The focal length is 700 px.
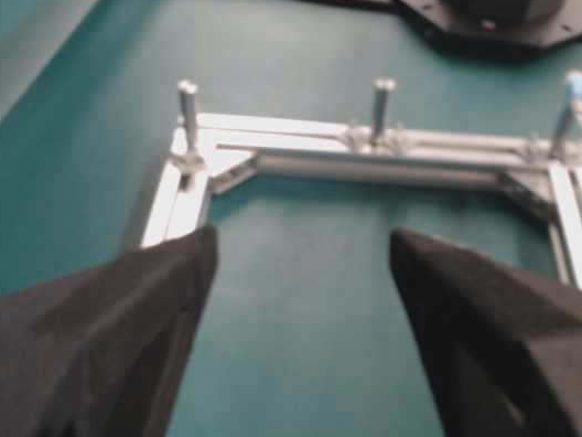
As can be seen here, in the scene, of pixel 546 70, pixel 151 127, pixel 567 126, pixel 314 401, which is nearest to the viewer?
pixel 314 401

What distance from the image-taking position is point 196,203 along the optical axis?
0.478m

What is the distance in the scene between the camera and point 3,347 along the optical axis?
0.094m

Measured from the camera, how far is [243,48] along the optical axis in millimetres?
653

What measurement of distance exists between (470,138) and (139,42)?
0.322m

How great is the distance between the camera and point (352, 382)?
415mm

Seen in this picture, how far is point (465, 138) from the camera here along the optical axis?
20.75 inches

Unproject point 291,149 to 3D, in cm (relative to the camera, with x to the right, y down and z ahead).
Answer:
(0.0, -5.1, 51.8)

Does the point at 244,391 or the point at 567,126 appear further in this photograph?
the point at 567,126

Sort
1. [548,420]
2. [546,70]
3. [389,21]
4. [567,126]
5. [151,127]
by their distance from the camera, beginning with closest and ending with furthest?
[548,420]
[567,126]
[151,127]
[546,70]
[389,21]

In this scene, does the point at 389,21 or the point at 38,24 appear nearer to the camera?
the point at 38,24

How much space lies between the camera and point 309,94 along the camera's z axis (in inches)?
23.93

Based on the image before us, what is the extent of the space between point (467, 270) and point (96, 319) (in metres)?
0.063

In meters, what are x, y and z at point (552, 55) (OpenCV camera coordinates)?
(0.249, -0.155, 0.664)

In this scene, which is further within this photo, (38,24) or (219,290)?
(38,24)

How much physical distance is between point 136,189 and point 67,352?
0.434 meters

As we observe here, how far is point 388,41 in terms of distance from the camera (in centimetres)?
67.0

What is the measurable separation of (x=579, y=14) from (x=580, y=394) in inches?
26.45

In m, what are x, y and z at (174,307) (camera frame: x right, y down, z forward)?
(-0.023, 0.018, 0.140)

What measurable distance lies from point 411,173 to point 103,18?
35.2cm

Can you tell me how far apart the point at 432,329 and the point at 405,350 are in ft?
0.992

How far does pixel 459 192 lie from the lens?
1.738 ft

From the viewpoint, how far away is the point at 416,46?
0.666 meters
